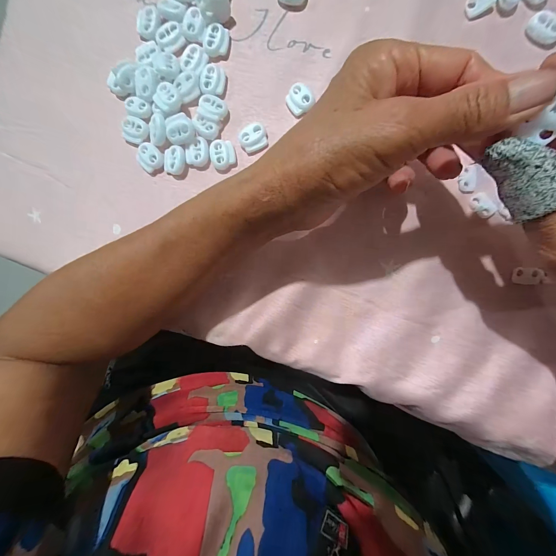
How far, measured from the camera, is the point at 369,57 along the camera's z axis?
0.117 metres

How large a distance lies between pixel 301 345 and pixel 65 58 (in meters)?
0.345

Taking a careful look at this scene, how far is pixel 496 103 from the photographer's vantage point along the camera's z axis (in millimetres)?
103

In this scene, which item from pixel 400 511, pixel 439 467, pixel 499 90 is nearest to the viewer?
pixel 499 90

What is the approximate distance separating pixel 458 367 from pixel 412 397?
0.041m

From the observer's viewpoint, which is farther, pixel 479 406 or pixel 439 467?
pixel 439 467

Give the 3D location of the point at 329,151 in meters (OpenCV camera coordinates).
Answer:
(0.022, -0.053, 0.108)

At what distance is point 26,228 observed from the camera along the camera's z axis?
222 millimetres

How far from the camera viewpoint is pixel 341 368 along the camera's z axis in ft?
0.663

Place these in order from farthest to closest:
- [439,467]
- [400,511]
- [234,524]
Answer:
[439,467] → [400,511] → [234,524]

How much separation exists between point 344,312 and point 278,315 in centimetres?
5.2

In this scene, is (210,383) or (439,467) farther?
(439,467)

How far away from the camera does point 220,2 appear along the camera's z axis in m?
0.187

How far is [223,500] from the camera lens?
0.144 metres

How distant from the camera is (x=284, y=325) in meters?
0.198

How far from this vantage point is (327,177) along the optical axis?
0.114m

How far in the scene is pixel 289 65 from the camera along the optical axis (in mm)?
194

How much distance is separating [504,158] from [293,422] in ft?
0.748

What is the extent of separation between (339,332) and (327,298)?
0.096 feet

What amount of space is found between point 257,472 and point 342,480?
7.0 cm

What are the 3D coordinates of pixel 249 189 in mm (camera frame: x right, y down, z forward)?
(-14, -43, 125)

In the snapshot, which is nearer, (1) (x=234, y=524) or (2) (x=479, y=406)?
(1) (x=234, y=524)

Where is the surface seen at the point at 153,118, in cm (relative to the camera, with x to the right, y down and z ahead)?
(-9.6, -12.3, 19.7)
